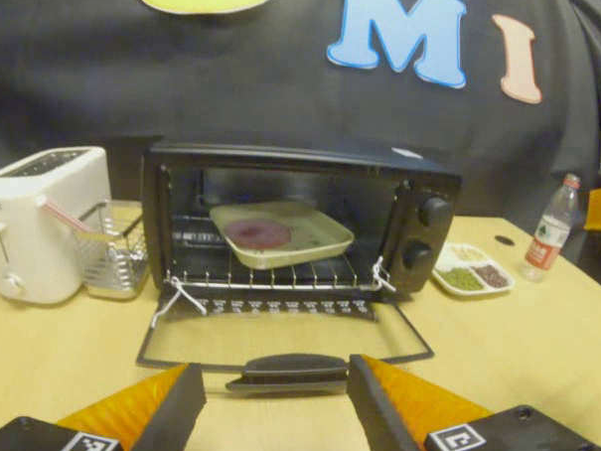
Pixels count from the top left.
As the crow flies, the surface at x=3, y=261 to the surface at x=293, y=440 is 38.7 cm.
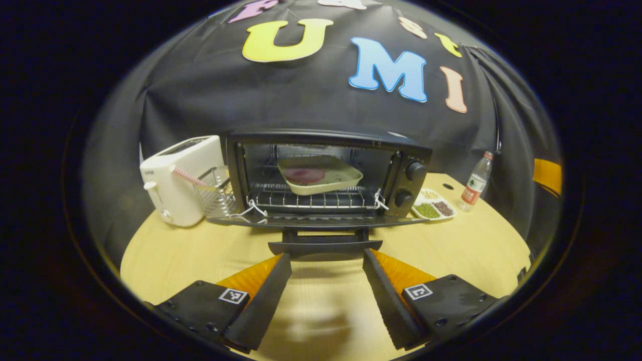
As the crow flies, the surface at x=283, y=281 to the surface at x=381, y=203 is 24.5 cm.
